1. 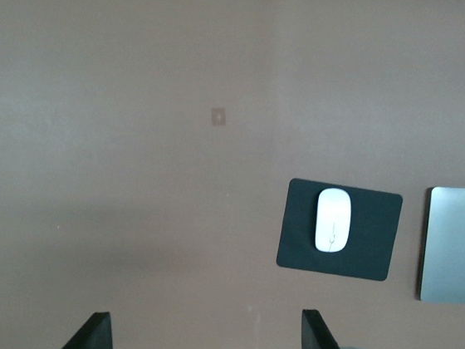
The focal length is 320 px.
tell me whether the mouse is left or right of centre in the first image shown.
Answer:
right
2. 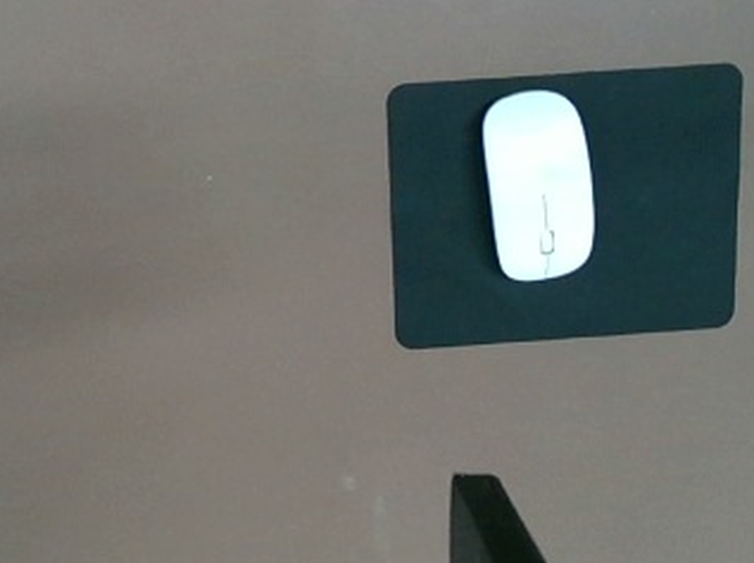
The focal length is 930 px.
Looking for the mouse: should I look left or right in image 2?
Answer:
right
